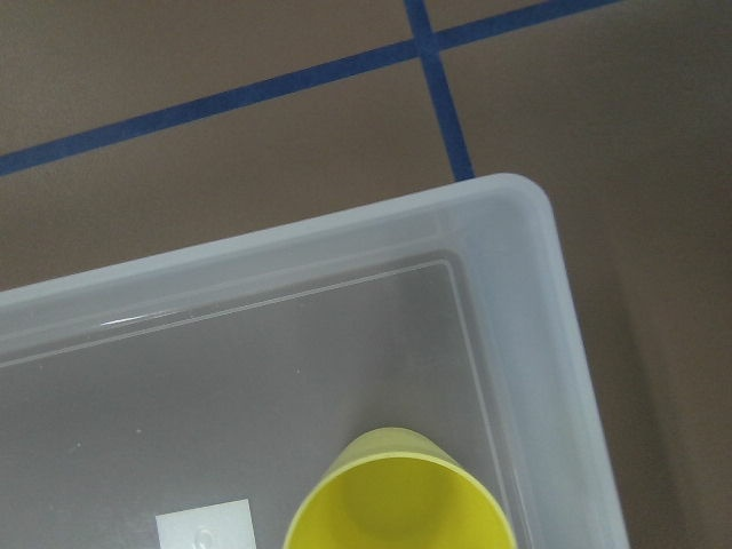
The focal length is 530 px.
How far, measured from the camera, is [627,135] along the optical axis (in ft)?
0.865

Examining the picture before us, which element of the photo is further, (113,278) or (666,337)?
(666,337)

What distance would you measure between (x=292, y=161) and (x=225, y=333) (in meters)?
0.090

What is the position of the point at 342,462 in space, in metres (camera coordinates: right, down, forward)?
(-0.008, 0.065, 0.187)

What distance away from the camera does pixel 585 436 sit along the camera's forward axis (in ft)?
0.527

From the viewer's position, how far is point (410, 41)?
0.267 m

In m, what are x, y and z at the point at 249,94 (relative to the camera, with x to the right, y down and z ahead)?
(-0.058, -0.092, 0.266)

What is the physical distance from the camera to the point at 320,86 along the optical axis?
26.6 cm

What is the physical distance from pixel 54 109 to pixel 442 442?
0.831 feet

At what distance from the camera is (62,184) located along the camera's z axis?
265mm

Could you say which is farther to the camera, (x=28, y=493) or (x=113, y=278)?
(x=28, y=493)

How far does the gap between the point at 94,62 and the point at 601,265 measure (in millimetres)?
272

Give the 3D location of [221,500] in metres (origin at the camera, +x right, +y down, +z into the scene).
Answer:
(-0.069, 0.107, 0.254)

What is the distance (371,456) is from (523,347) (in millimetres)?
76

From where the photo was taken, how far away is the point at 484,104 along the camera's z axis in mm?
265

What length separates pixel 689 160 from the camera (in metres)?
0.263

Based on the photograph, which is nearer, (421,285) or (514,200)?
(514,200)

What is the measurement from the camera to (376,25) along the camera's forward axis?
10.53 inches

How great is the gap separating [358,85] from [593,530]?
216mm

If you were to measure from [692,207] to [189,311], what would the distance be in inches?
9.91

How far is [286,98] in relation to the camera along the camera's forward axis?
266 mm
